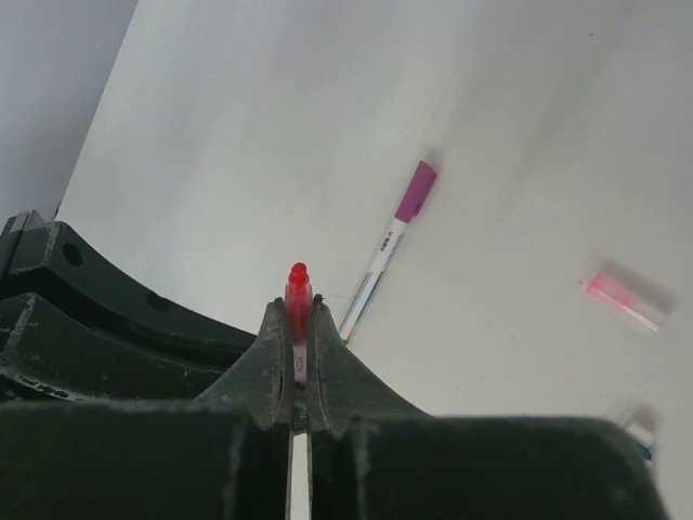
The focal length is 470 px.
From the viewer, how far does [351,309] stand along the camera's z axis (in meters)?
0.336

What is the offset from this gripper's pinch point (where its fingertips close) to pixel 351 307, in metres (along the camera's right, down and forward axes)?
(0.017, 0.017, 0.188)

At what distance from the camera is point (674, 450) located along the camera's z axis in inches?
9.82

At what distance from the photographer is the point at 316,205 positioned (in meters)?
0.360

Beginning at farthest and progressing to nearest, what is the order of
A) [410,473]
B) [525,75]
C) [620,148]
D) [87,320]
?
[525,75] > [620,148] > [87,320] > [410,473]

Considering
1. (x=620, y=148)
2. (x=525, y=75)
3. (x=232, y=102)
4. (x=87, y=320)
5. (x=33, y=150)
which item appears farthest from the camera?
(x=33, y=150)

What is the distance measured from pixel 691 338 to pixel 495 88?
178 millimetres

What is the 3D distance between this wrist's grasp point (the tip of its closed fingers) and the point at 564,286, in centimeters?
19.0

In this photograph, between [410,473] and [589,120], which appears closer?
[410,473]

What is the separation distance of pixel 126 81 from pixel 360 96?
0.955ft

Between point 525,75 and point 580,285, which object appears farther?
point 525,75

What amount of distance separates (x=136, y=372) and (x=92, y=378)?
0.046 feet

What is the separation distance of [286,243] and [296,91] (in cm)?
12.4

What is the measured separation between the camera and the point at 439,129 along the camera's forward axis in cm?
32.0

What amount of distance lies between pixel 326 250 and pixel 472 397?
0.468 feet

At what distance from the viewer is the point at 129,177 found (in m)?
0.468

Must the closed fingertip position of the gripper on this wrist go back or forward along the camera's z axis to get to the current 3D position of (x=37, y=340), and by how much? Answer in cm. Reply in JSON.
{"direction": "back", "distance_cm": 4.0}

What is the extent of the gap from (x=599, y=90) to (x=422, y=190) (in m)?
0.113

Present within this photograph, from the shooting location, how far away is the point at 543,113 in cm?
29.1

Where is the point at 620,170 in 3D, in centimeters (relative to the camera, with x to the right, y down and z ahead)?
(15.1, -4.9, 27.0)

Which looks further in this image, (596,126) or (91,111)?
(91,111)

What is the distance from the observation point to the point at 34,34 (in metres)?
0.479

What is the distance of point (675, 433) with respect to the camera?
25.0 centimetres

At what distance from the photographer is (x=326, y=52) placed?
367 millimetres

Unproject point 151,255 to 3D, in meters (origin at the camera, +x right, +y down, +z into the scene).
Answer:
(-0.192, -0.005, 0.444)

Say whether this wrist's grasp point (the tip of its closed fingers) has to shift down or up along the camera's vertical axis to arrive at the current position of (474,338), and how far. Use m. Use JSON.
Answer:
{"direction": "down", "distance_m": 0.032}

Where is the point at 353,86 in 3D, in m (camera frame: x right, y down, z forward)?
(0.005, -0.131, 0.354)
